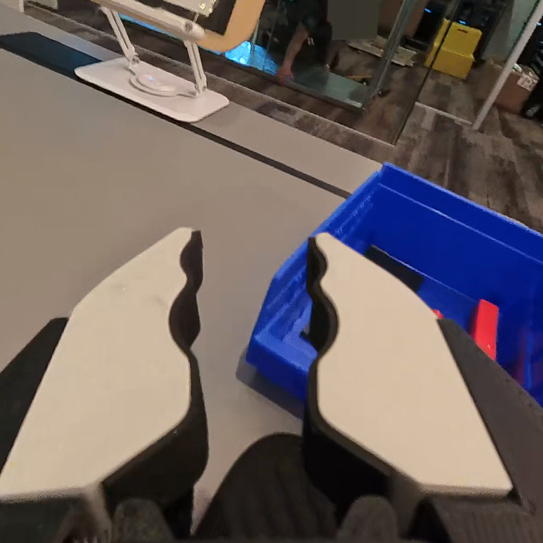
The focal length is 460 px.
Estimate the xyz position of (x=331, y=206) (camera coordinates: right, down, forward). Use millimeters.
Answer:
(81, -90, 624)

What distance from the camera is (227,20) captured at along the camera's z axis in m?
0.60

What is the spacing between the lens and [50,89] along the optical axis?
662 mm

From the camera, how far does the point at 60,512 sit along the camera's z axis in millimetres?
61

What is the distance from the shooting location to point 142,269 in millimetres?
109

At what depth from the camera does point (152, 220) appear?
49.2 cm

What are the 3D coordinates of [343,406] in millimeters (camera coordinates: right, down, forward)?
(12, 22, 76)

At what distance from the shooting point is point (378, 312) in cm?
9.6

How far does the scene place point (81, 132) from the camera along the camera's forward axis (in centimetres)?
59.2

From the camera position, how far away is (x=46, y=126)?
57.9cm

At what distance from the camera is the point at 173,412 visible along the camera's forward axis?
0.242 ft
